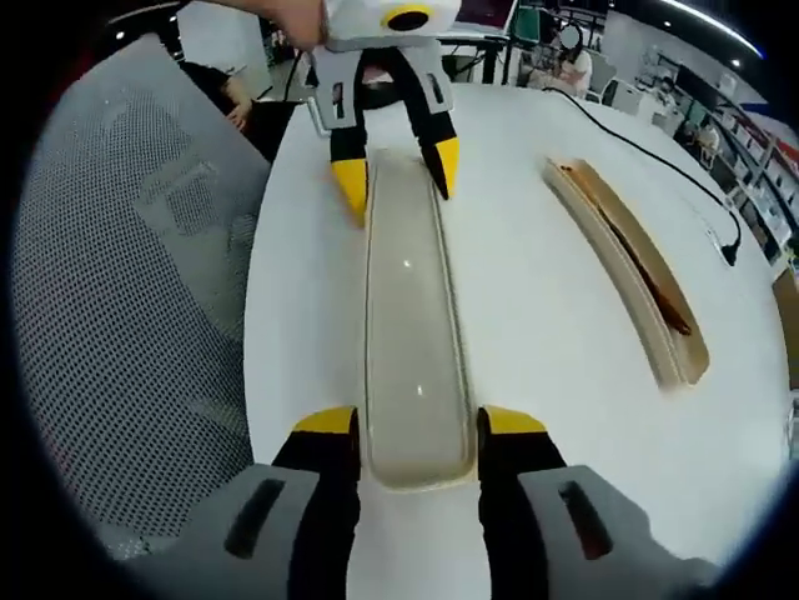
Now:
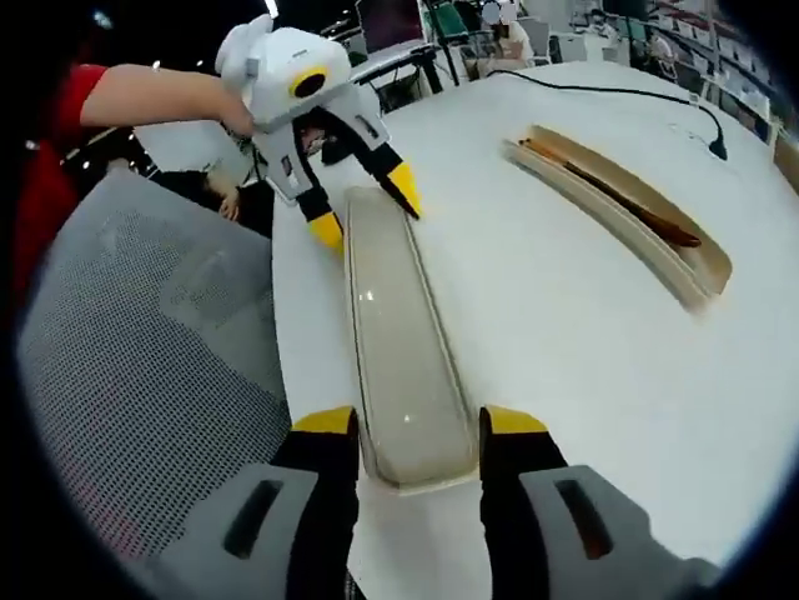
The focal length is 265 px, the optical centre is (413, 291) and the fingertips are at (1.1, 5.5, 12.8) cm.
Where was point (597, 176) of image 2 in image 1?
[622, 232]
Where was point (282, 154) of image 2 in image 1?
[337, 80]
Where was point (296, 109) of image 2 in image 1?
[376, 39]
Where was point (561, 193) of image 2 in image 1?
[584, 232]
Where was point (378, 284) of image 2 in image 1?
[397, 248]
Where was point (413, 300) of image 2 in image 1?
[430, 277]
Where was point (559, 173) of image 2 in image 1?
[591, 213]
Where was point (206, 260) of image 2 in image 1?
[196, 165]
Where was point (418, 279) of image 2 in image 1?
[438, 258]
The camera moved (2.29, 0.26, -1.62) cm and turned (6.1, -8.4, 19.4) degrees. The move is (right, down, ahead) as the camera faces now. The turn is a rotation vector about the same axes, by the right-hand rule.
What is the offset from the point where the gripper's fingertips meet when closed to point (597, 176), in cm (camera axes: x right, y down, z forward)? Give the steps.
In image 1: (622, 232)
Lens distortion: significant, but it mostly cancels in the depth
Without the rotation = (622, 232) rotated by (-6.1, 8.4, -19.4) degrees = (652, 176)
Parallax in x = 652 - 597 = 55 px
Pixels from centre = 652 - 413 = 239 px
Depth = (focal length · move right - pixels from centre · move ahead) / parallax = (265 · 2.29 - 239 · (-1.62)) / 55 = (606.85 - (-387.18)) / 55 = 994.03 / 55 = 18.1 cm
Right of the camera ≈ 16.7 cm
Down from the camera ≈ -10.4 cm
From the fingertips = (right, down, depth) - fingertips = (16.7, -10.4, 18.1) - (1.1, 5.5, 12.8) = (15.6, -15.9, 5.3) cm
Would closing now pinch that exact spot? no
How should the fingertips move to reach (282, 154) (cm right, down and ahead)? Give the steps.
In image 1: (337, 80)
Lens distortion: too large to triangulate
Estimated depth ≈ 15.6 cm
Right of the camera ≈ -9.5 cm
Down from the camera ≈ -9.9 cm
From the fingertips = (right, down, depth) - fingertips = (-9.5, -9.9, 15.6) - (1.1, 5.5, 12.8) = (-10.6, -15.4, 2.8) cm
Would closing now pinch that exact spot? no
